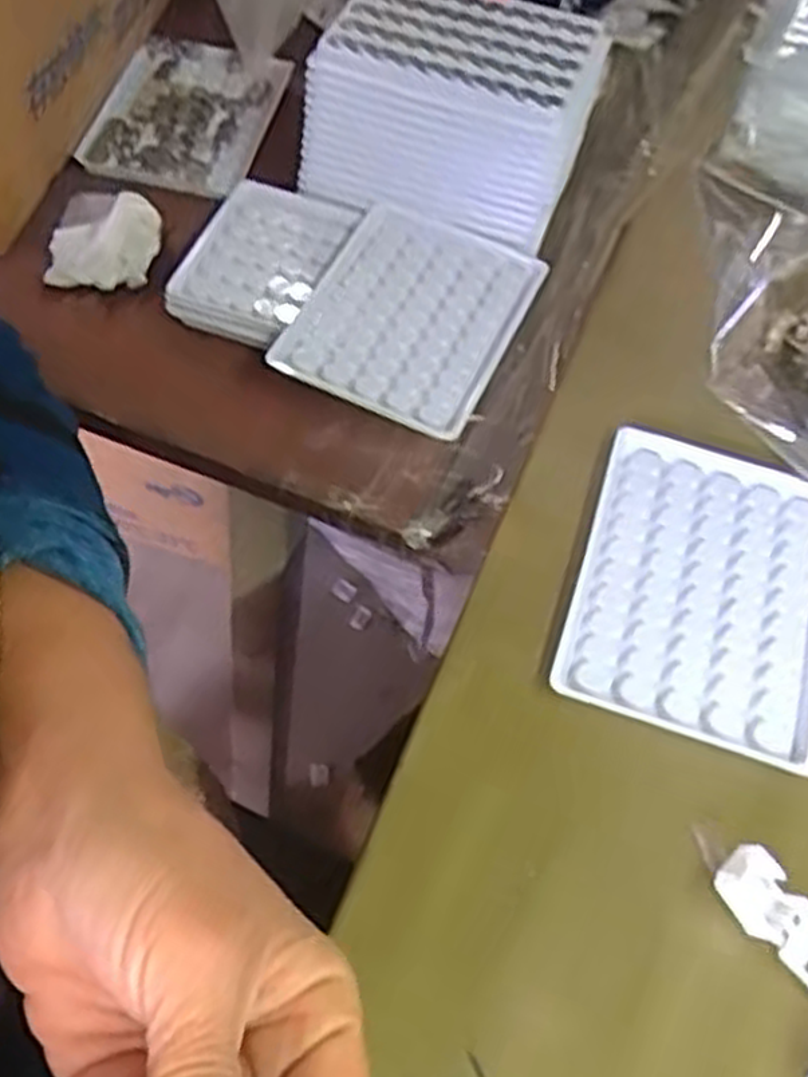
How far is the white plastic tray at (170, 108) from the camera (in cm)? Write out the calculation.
Endpoints: (74, 159), (293, 64)
Actual span ≈ 13.5 cm
Apparent span = √((293 − 74)² + (159 − 64)²) = 239 px
Focal length ≈ 1000 px
Distance = focal length × actual span ÷ apparent span = 1000 × 13.5 ÷ 239 = 56.5 cm
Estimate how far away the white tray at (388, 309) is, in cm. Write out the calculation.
Endpoints: (454, 228), (359, 407)
Actual span ≈ 9.5 cm
Apparent span = √((454 − 359)² + (407 − 228)²) = 203 px
Distance = focal length × actual span ÷ apparent span = 1000 × 9.5 ÷ 203 = 46.8 cm
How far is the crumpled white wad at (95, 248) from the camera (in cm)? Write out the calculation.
Endpoints: (48, 242), (162, 242)
Actual span ≈ 5.6 cm
Apparent span = 162 − 48 = 114 px
Distance = focal length × actual span ÷ apparent span = 1000 × 5.6 ÷ 114 = 49.1 cm
